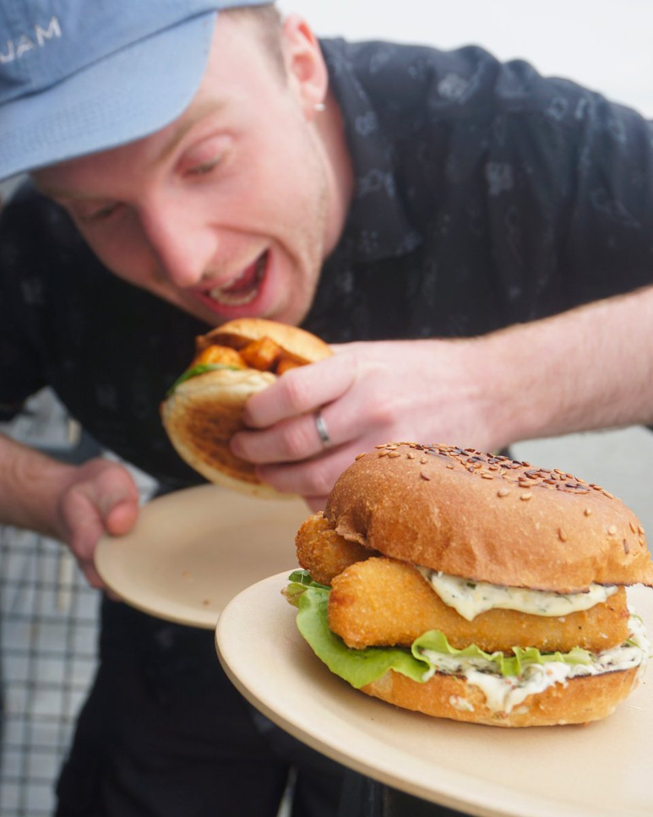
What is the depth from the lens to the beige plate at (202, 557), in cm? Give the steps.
Edges: (94, 560), (297, 560)
Actual size parallel to the image plane ≈ 12.7 cm
Size in pixels = 297 - 94 = 203 px
Focal length ≈ 940 px
Depth = focal length × actual size / size in pixels = 940 × 12.7 / 203 = 58.8 cm
